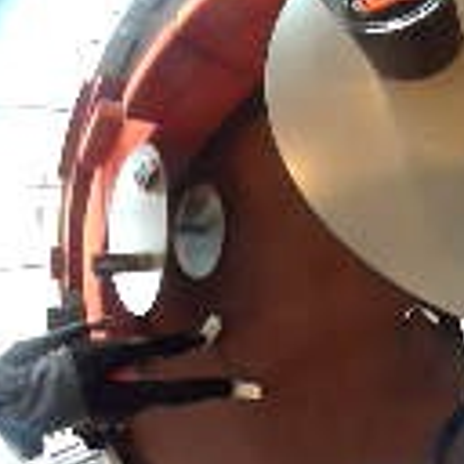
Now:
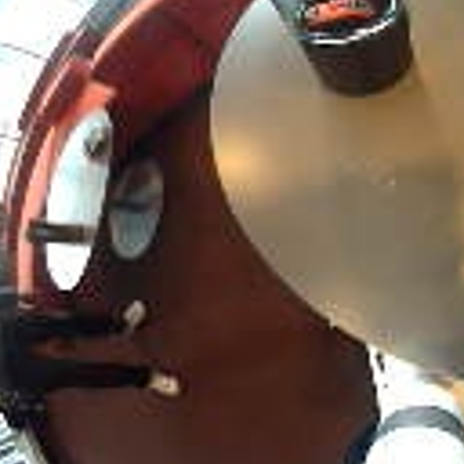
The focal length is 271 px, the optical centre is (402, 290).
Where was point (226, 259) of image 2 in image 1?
[294, 265]
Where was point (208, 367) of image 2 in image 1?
[290, 370]
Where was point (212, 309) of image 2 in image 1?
[286, 315]
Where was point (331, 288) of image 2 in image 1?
[422, 270]
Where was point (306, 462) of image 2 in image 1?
[388, 452]
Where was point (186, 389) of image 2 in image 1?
[270, 393]
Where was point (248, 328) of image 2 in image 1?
[323, 328]
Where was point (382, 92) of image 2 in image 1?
[440, 73]
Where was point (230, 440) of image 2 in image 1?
[312, 437]
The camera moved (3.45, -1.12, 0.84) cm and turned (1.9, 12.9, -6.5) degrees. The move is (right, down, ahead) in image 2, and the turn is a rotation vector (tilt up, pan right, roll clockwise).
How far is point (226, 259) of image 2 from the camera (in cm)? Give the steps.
In image 1: (294, 265)
Lens distortion: too large to triangulate
Estimated depth: about 121.9 cm
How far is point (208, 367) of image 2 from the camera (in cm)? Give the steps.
In image 1: (290, 370)
Lens distortion: too large to triangulate
Estimated depth: about 125.8 cm
